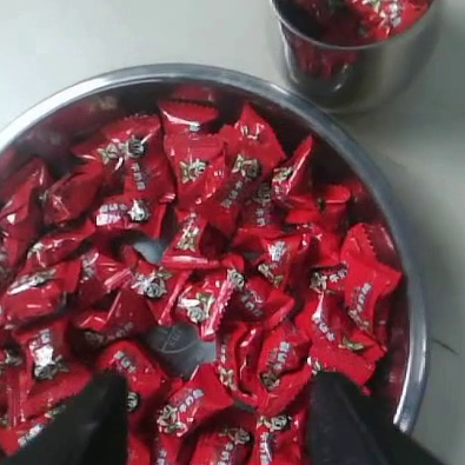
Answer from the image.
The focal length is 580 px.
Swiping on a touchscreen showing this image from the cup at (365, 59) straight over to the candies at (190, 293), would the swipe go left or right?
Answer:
left
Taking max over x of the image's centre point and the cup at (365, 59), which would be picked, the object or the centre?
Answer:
the object
